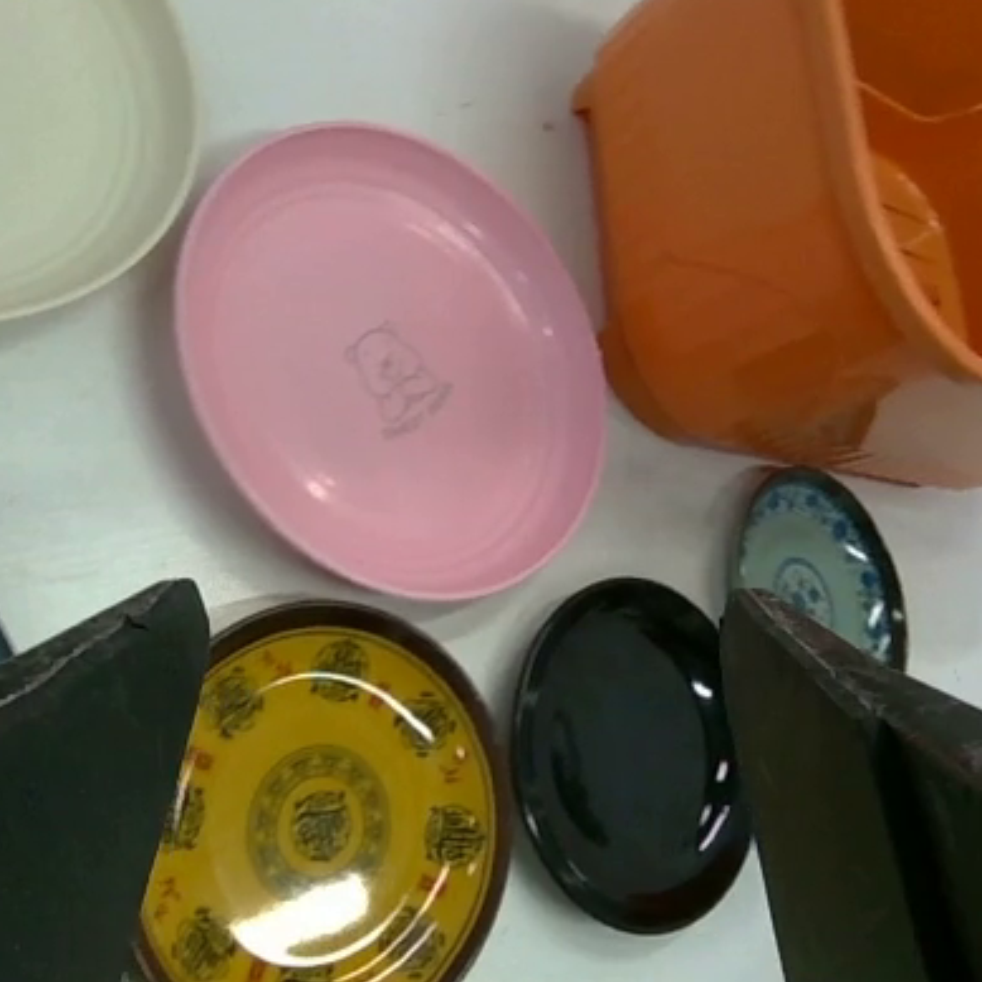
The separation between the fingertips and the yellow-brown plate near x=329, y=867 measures 0.23 m.
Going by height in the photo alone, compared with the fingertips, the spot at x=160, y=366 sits higher.
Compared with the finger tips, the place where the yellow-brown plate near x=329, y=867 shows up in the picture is lower.
